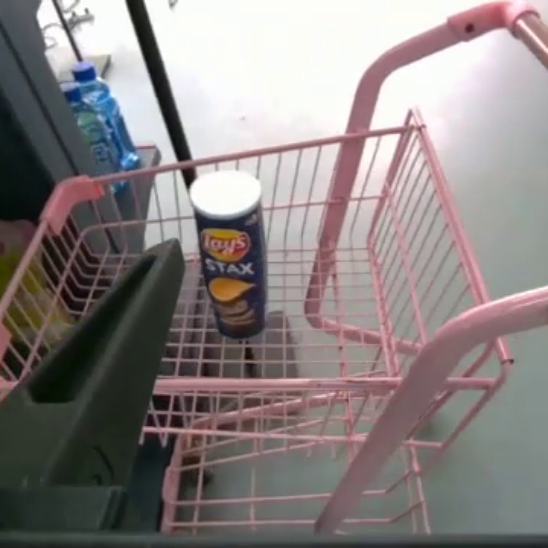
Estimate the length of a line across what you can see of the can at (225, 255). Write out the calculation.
Physical size ≈ 6.4 cm
Endpoints: (201, 257), (265, 252)
Size in the image = √((265 - 201)² + (257 - 252)²) = 64 px
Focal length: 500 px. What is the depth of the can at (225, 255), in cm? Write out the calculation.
Depth = focal length × physical size / size in the image = 500 × 6.4 / 64 = 50.0 cm
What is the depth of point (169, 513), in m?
0.874
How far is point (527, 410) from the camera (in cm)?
112.2
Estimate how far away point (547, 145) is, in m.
1.879
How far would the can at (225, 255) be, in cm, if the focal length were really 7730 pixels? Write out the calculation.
Depth = focal length × physical size / size in the image = 7730 × 6.4 / 64 = 773.0 cm
